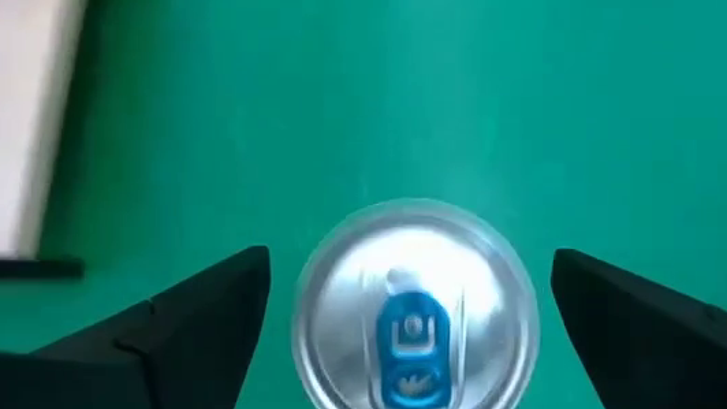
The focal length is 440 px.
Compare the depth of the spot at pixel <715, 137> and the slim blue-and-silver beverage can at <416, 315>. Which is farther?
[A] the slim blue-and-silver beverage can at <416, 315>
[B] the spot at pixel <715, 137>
B
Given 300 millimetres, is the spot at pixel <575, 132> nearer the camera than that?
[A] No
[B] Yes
B
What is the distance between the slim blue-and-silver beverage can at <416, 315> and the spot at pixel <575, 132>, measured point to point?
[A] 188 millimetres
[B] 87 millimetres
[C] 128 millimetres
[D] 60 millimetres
A
